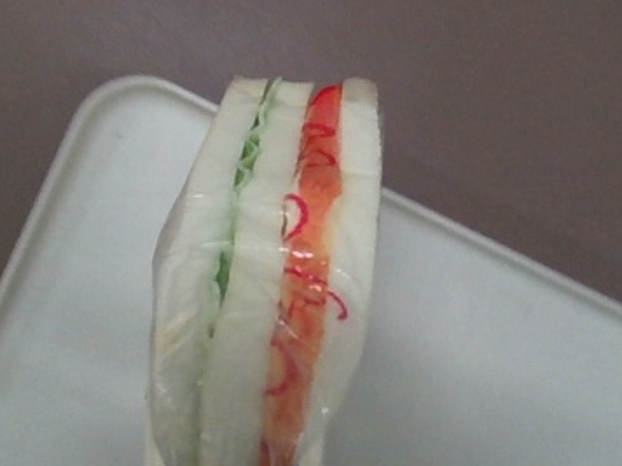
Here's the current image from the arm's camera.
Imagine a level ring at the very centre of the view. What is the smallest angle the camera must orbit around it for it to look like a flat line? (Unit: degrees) 87 degrees
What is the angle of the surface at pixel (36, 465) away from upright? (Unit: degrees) 90 degrees
